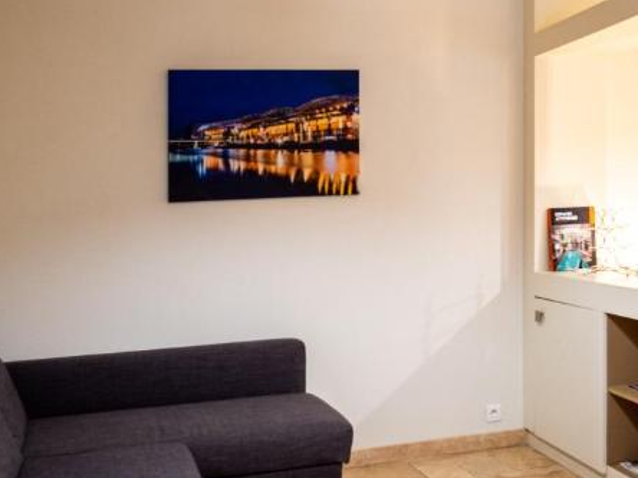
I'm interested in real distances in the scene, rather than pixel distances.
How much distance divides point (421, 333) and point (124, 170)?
167 centimetres

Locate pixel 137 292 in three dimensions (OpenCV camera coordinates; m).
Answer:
(-0.84, 0.25, 4.41)

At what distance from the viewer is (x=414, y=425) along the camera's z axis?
466 centimetres

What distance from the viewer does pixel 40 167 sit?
433 cm

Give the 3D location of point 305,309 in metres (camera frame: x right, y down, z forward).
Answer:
(-0.06, 0.35, 4.55)

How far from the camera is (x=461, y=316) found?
4.72 meters

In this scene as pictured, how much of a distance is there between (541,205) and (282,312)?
142 cm

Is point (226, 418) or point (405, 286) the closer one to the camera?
point (226, 418)

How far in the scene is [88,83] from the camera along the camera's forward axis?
4362 millimetres

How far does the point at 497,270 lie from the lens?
15.6 feet

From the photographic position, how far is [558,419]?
4.37 m

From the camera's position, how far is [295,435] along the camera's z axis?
3607 millimetres

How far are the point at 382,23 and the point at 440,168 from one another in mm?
785

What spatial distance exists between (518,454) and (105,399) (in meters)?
2.07

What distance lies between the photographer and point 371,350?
4617 millimetres

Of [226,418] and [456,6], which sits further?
[456,6]

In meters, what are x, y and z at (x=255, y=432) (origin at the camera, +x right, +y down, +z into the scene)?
(-0.24, 0.77, 3.62)

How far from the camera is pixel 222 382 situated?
4194mm

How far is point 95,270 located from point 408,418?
171 centimetres

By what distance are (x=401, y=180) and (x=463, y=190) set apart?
1.12 ft
